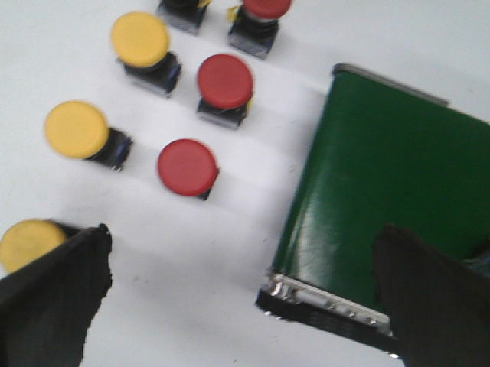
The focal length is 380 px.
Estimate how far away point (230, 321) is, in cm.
30.1
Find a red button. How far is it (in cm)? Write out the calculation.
Position in the image: (225, 79)
Edges: (197, 81), (253, 81)
Size in pixels = 253 - 197 = 56 px
Physical size ≈ 3.6 cm
Distance from the camera = focal length · physical size / size in pixels = 380 · 3.6 / 56 = 24.4 cm
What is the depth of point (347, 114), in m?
0.26
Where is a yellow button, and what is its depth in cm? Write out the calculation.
Position in the image: (140, 37)
Edges: (112, 40), (168, 40)
Size in pixels = 168 - 112 = 56 px
Physical size ≈ 3.6 cm
Distance from the camera = focal length · physical size / size in pixels = 380 · 3.6 / 56 = 24.4 cm
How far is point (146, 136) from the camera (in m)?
0.31
